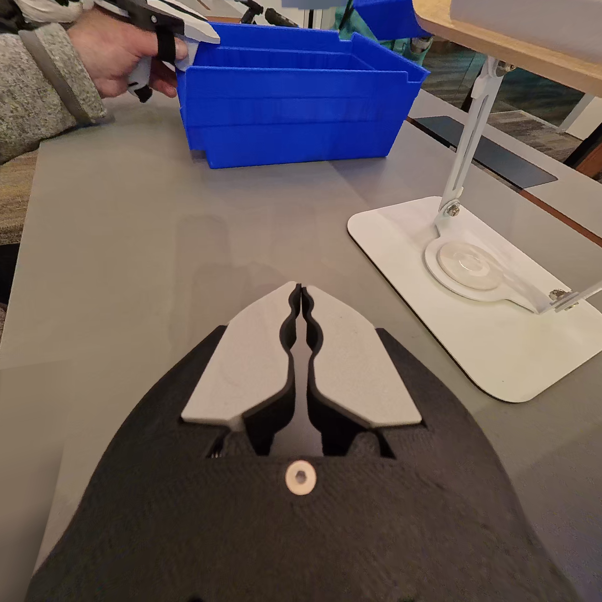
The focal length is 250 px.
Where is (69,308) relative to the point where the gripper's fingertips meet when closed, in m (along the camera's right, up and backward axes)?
(-0.177, -0.013, -0.048)

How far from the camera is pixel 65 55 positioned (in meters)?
0.295

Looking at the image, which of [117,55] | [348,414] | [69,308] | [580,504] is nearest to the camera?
[348,414]

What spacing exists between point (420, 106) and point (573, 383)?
60.3cm

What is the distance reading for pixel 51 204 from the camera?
258 millimetres

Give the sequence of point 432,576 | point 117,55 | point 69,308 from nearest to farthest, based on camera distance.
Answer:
point 432,576 → point 69,308 → point 117,55

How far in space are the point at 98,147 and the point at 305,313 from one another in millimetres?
396

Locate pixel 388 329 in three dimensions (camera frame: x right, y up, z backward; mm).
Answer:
(72, -24, -210)

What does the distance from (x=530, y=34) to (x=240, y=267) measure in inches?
9.13

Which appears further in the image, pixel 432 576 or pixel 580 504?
pixel 580 504

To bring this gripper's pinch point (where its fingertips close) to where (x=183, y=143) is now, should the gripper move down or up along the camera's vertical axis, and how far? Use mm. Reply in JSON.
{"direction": "up", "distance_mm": 215}

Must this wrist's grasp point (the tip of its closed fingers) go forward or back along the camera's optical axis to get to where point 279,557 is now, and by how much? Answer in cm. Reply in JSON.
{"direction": "back", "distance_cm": 10.4}

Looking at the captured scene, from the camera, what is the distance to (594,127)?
264.9 centimetres

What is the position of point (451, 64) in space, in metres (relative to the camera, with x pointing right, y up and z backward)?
(2.355, 3.709, -3.965)

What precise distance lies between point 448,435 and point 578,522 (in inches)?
6.86

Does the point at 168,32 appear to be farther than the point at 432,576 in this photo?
Yes

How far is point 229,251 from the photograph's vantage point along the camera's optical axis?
0.244 meters

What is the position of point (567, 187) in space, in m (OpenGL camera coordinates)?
(0.408, 0.173, -0.387)

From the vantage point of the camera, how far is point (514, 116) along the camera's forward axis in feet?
9.895

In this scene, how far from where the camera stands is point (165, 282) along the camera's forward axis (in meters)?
0.216

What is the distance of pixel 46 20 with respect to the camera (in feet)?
4.148

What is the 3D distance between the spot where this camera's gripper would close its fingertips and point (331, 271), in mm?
103

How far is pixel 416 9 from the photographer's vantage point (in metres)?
0.186

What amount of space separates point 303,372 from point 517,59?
8.95 inches

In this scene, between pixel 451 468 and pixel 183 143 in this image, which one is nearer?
pixel 451 468

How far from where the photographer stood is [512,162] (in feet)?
1.389

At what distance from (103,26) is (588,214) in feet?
2.187
